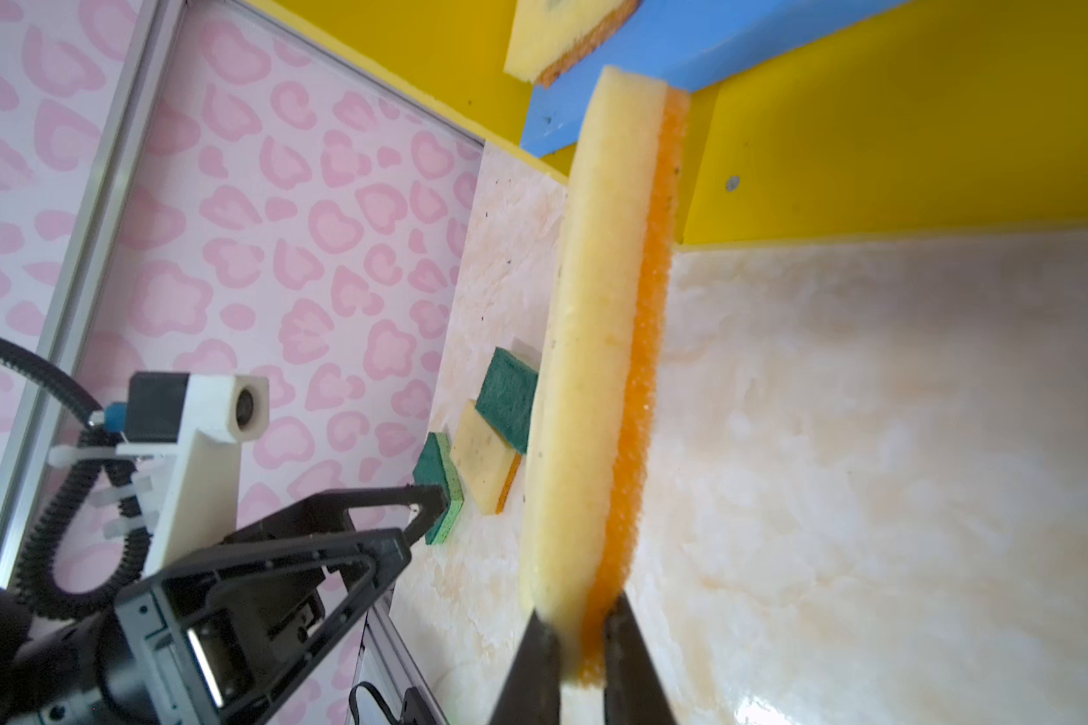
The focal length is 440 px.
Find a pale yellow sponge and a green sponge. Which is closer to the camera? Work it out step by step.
Pale yellow sponge: at (607, 308), depth ≈ 8.2 cm
Green sponge: at (507, 392), depth ≈ 43.7 cm
Depths: 8.2 < 43.7
Answer: pale yellow sponge
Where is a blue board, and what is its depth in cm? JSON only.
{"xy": [711, 23], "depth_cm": 12.9}
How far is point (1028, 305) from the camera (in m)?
0.170
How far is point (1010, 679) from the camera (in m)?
0.155
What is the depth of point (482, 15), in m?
0.207
